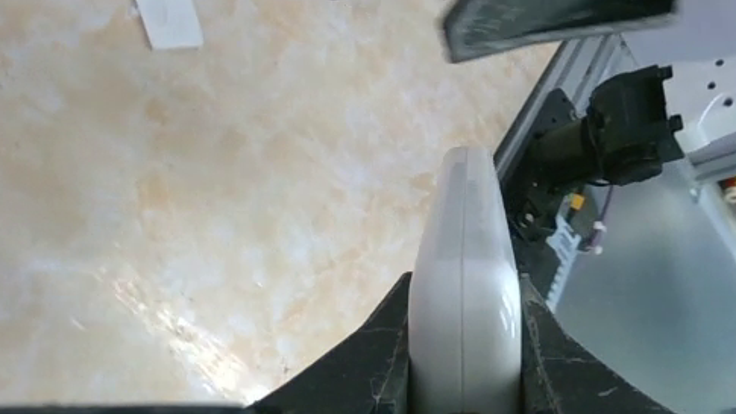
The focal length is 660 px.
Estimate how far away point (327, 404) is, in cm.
8.0
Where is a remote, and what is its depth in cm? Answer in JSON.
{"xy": [465, 226], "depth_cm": 10.9}
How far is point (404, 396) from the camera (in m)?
0.092
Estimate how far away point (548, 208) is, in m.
0.631
